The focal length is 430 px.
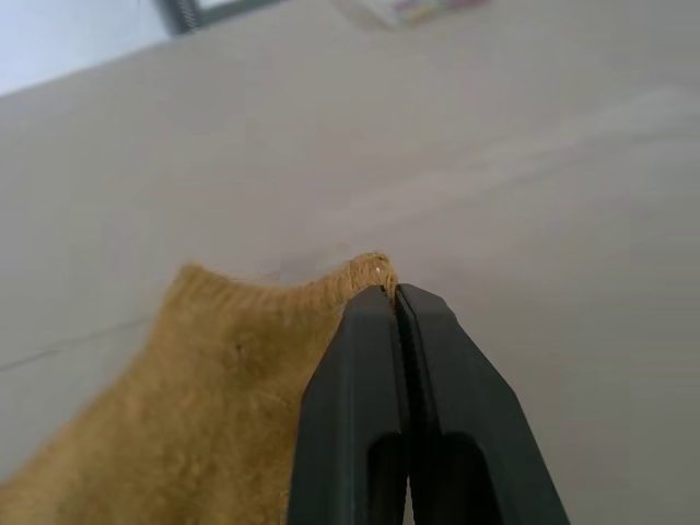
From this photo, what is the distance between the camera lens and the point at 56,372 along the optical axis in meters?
0.163

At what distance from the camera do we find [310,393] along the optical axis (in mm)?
65

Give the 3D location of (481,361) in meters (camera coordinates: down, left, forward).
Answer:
(0.016, -0.021, 0.068)

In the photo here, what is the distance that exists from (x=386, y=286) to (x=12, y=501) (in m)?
0.128

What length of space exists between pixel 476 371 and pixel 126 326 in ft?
0.478

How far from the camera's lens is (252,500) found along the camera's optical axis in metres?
0.094

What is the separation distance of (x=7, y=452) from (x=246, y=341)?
97mm

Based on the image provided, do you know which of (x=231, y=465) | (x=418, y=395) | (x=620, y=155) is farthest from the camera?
(x=620, y=155)

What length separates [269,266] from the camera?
171 mm

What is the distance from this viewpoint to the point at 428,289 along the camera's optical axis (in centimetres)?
14.1

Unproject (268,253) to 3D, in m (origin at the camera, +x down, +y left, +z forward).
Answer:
(-0.004, 0.034, 0.182)

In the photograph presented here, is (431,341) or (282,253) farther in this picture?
(282,253)

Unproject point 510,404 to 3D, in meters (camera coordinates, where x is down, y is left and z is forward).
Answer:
(0.020, -0.023, 0.062)

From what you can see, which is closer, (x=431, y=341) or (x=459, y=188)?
(x=431, y=341)

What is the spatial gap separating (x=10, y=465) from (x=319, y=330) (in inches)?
4.49

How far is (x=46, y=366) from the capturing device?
0.167 meters

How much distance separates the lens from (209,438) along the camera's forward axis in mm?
106

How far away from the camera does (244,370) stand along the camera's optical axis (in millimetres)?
113

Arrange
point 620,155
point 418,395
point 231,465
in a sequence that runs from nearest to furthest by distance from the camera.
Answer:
point 418,395, point 231,465, point 620,155

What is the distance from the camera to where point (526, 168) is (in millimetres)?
185
